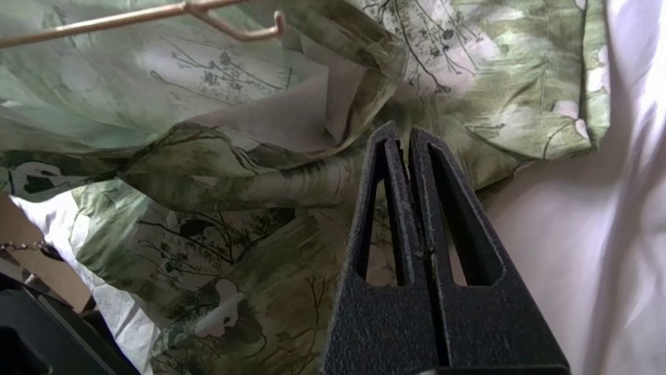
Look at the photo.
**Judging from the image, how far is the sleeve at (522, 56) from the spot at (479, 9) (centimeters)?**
5.2 centimeters

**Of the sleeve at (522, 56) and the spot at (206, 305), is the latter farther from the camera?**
yes

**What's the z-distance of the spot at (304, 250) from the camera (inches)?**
14.3 inches

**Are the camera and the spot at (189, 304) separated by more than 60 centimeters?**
no

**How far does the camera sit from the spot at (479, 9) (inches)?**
13.4 inches

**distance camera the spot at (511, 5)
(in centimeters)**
32.7 centimeters

